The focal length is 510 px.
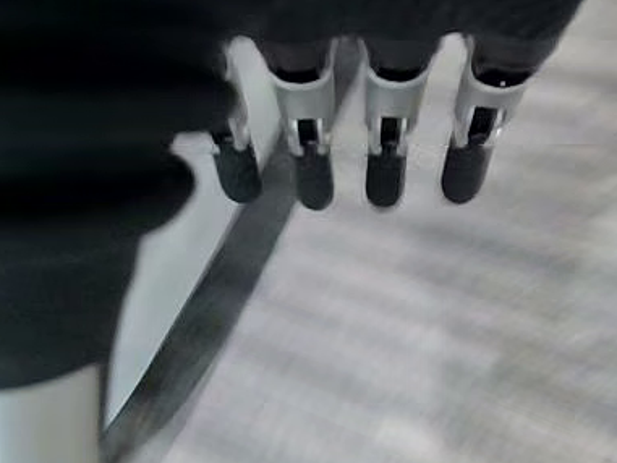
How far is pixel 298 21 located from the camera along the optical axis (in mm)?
82

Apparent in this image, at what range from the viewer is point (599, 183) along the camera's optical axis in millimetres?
598

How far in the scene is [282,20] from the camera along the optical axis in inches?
3.23

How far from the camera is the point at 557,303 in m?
0.55

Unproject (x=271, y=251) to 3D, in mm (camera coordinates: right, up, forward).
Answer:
(-49, -28, 683)

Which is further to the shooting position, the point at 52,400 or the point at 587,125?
the point at 587,125

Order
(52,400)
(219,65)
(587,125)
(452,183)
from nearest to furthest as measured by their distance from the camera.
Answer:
(219,65) → (52,400) → (452,183) → (587,125)

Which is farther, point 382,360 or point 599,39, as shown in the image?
point 599,39

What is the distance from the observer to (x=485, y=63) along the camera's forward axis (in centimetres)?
13.9

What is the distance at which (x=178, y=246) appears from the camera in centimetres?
58.4

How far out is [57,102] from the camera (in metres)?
0.07

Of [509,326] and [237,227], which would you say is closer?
[509,326]

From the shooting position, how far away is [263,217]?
2.336ft

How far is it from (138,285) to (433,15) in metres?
0.51

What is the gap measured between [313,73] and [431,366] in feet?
1.56

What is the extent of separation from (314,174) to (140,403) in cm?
55.4

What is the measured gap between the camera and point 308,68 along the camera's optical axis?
0.476 feet

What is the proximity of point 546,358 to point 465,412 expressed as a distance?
10.6 cm

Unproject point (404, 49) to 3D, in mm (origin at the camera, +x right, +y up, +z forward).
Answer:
(31, 58, 173)

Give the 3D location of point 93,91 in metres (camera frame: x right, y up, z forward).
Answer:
(-0.026, 0.017, 0.068)

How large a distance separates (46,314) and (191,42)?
4.8 centimetres

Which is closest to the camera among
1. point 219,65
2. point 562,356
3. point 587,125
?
point 219,65

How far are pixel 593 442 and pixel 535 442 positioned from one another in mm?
56
